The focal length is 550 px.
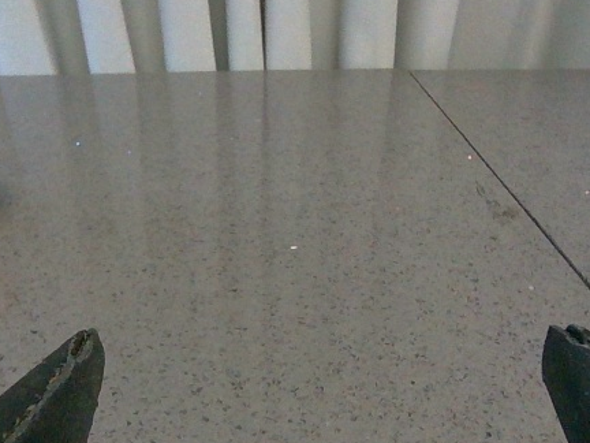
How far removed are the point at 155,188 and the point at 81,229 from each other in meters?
0.075

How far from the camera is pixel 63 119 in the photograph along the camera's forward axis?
1.835 ft

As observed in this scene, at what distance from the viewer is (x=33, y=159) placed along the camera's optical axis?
1.550 feet

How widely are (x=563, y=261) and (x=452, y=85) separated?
380mm

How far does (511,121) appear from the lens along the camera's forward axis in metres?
0.572

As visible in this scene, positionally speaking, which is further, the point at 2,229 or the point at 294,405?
the point at 2,229

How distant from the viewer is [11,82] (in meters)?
0.667

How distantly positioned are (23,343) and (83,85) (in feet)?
1.527

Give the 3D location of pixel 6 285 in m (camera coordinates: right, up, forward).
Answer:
(-0.173, -0.038, 0.315)

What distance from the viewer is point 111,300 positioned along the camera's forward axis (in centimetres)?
30.6

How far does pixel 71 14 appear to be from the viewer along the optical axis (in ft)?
2.278

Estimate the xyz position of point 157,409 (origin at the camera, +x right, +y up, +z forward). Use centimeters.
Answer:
(-6.2, -8.4, 24.0)

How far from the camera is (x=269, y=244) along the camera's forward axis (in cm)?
36.0

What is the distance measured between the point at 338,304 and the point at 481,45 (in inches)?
22.02

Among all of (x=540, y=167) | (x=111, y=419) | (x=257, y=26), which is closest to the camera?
(x=111, y=419)

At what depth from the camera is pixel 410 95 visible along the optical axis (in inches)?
25.32

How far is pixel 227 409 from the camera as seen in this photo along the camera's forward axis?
24.1 centimetres

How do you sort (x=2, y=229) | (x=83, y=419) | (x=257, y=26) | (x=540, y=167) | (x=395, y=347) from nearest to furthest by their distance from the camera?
1. (x=83, y=419)
2. (x=395, y=347)
3. (x=2, y=229)
4. (x=540, y=167)
5. (x=257, y=26)

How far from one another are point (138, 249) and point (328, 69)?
481mm

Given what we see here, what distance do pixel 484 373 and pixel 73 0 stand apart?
671 mm

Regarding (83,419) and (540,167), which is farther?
(540,167)

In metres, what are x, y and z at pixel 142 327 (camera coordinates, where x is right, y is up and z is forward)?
(-0.081, -0.057, 0.286)

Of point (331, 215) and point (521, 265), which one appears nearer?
point (521, 265)
